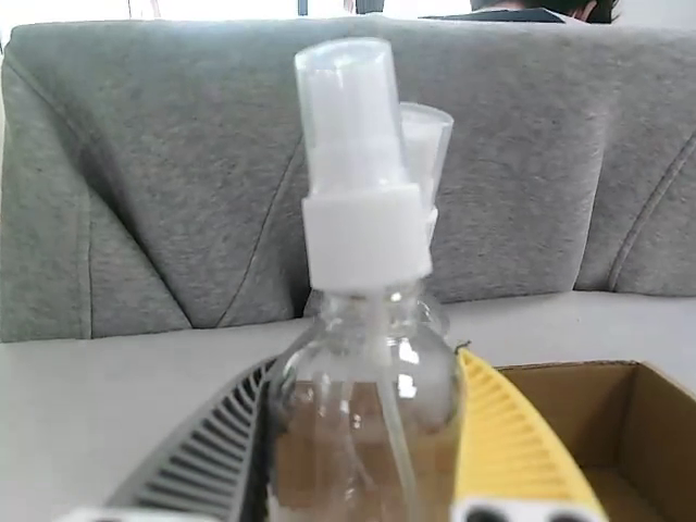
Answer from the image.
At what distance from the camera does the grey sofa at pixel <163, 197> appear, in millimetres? 365
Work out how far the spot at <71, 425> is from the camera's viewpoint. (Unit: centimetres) 31.6
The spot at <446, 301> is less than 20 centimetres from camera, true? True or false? False.
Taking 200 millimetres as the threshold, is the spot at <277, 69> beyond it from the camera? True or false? True.
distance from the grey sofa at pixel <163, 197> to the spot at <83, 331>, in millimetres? 147
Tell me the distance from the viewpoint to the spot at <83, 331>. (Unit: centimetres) 41.7
